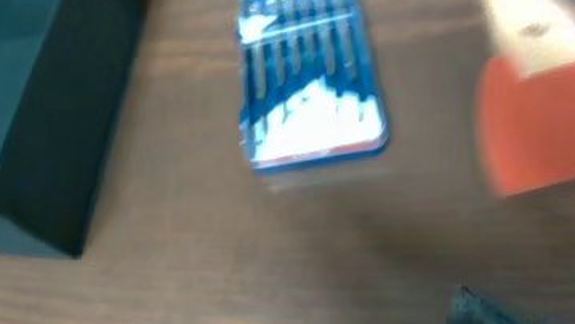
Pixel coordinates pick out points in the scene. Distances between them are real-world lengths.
spatial distance the spot at pixel x=66, y=113 to the spot at pixel x=77, y=190 ... 4.4cm
proximity winner the spot at pixel x=524, y=307 vs the spot at pixel x=66, y=113 ... the spot at pixel x=524, y=307
measured depth of the spot at pixel x=436, y=85 ... 28.7cm
